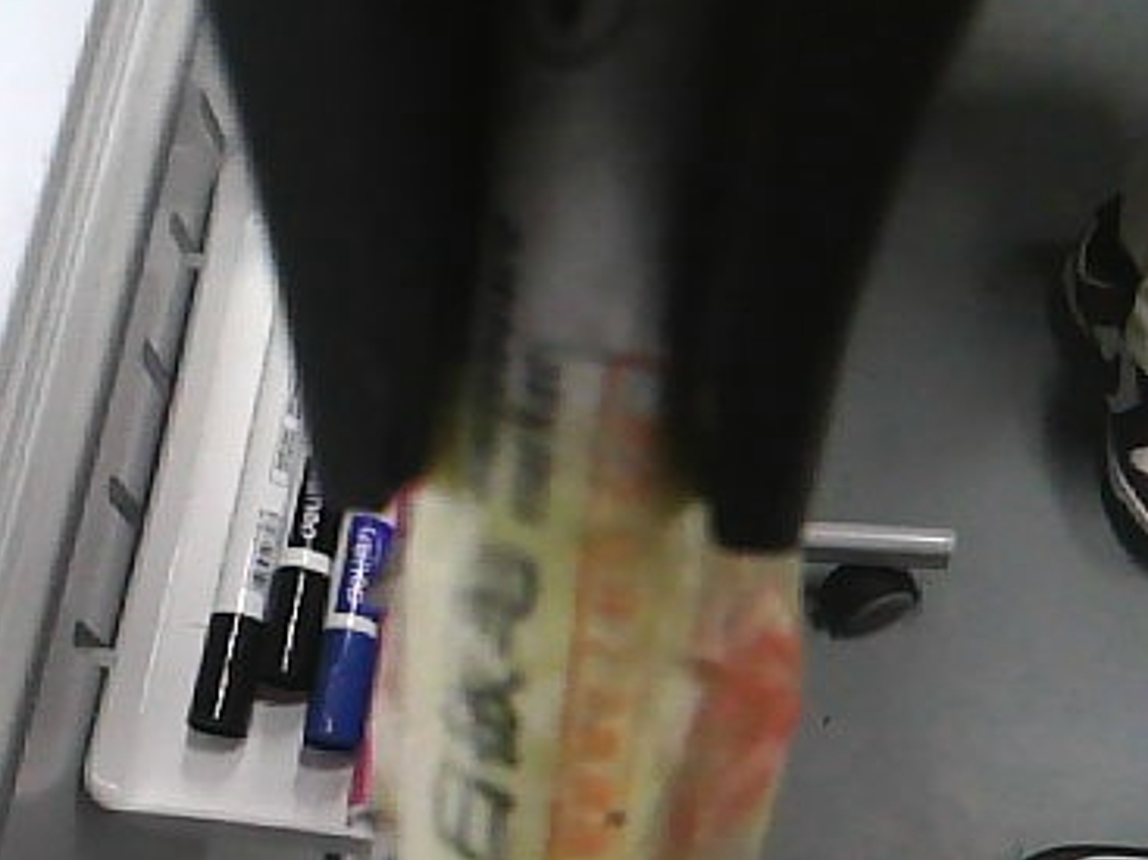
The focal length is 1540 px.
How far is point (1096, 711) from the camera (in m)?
1.082
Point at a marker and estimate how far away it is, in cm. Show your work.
Location: (226, 683)
Opposite edges: (216, 732), (272, 450)
Size in pixels = sqrt((272 - 216)^2 + (732 - 450)^2) = 288 px
Physical size: about 8.0 cm
Distance = focal length * physical size / size in pixels = 1540 * 8.0 / 288 = 42.8 cm
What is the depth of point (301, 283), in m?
0.076
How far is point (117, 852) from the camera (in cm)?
41.0
